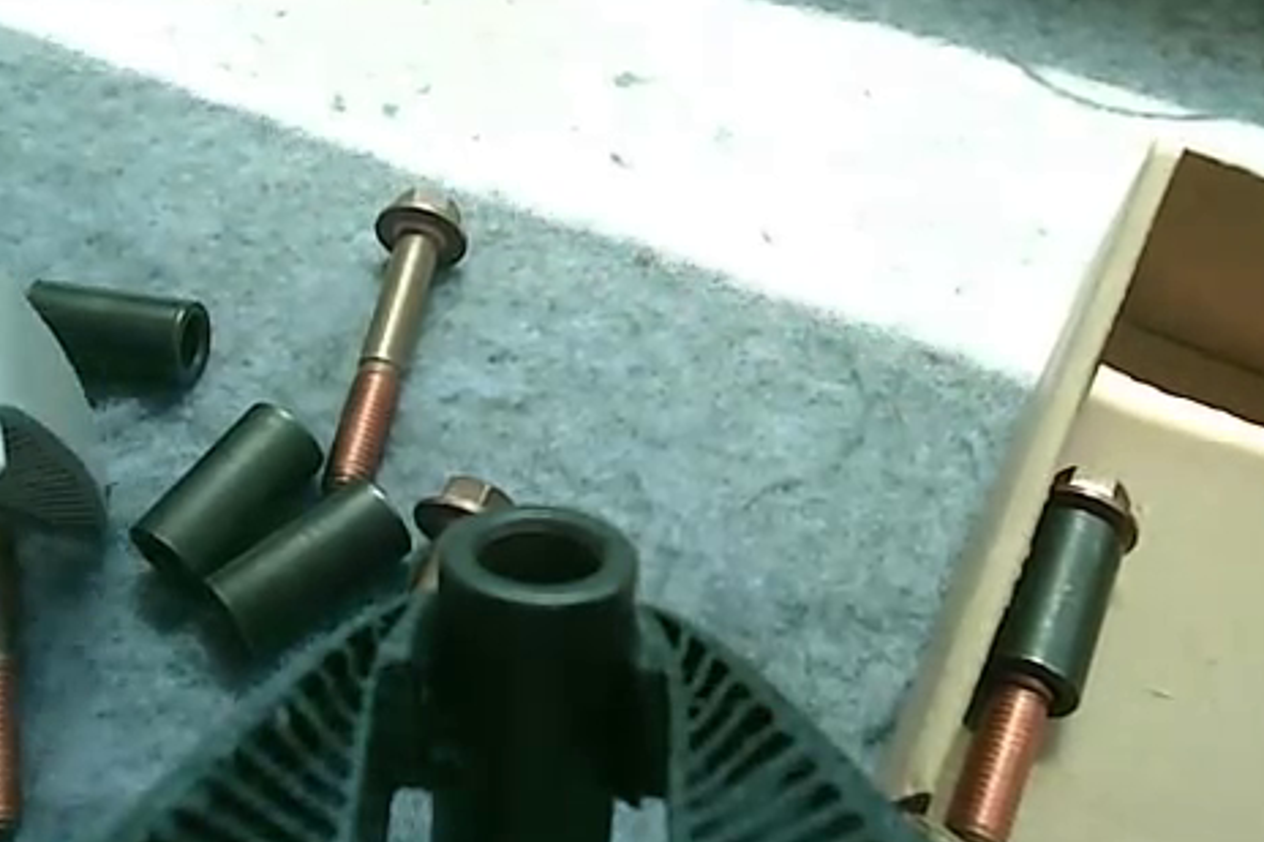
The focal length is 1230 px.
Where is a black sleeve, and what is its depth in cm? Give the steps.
Position in the image: (532, 767)
Endpoints: (423, 707), (633, 707)
Apparent span = 633 − 423 = 210 px
True span ≈ 2.0 cm
Depth = focal length × true span / apparent span = 1230 × 2.0 / 210 = 11.7 cm
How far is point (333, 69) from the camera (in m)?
0.32
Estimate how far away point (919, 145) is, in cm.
31.5
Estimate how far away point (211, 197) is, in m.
0.29
